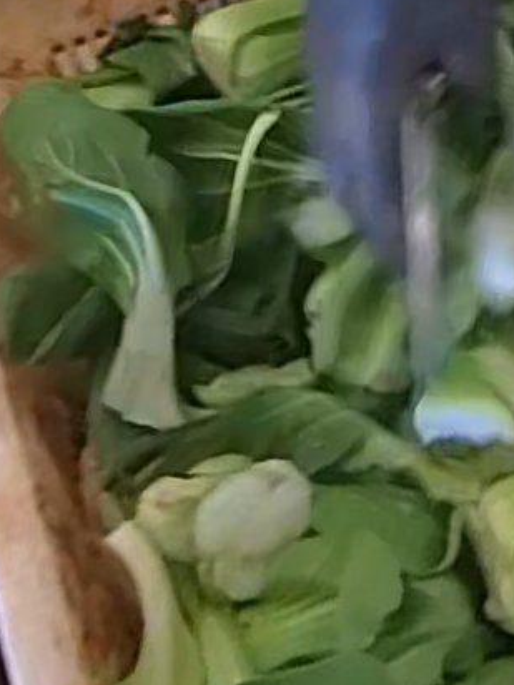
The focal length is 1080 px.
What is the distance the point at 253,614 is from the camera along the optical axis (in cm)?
41.5

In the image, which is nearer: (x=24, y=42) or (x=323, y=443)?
(x=323, y=443)

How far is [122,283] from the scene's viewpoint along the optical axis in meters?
0.434

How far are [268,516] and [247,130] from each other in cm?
16.3

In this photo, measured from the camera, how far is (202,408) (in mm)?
455

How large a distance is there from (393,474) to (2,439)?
14.8cm

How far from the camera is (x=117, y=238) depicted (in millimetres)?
435

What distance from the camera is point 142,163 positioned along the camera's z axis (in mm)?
460

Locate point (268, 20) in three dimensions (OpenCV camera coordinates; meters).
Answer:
(0.005, -0.153, 0.503)

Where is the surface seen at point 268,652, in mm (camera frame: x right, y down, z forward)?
(5, 116, 414)

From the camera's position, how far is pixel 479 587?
407 mm

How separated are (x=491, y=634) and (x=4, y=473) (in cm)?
18.7

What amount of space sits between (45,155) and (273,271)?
0.109m

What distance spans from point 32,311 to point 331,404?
12.8cm

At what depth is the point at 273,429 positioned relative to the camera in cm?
42.7

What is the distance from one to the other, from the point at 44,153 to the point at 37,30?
8.9 centimetres

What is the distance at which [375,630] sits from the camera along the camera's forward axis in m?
0.384

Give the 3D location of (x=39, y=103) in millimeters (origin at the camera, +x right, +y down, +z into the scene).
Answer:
(-94, -104, 473)

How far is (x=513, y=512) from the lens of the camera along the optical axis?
1.275ft
